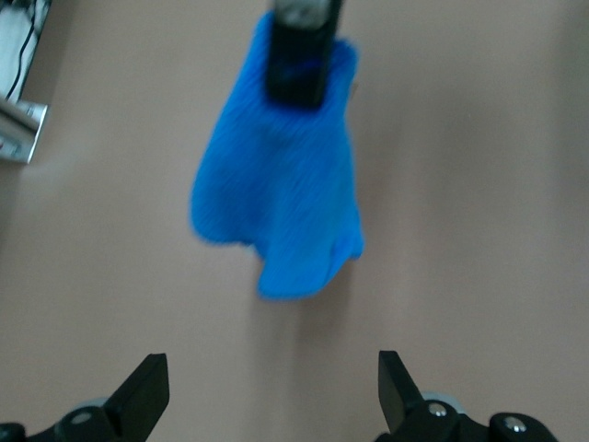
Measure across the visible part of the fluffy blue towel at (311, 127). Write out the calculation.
Actual size ≈ 14.4 cm
Endpoints: (261, 257), (345, 43)
Apparent size = √((345 - 261)² + (257 - 43)²) = 230 px
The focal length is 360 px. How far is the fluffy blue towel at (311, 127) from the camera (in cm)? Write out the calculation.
Distance = focal length · actual size / apparent size = 360 · 14.4 / 230 = 22.5 cm
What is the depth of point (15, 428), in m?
0.100
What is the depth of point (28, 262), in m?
0.476
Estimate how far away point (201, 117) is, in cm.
52.7
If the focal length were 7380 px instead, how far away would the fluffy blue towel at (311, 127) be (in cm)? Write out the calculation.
Distance = focal length · actual size / apparent size = 7380 · 14.4 / 230 = 462.1 cm
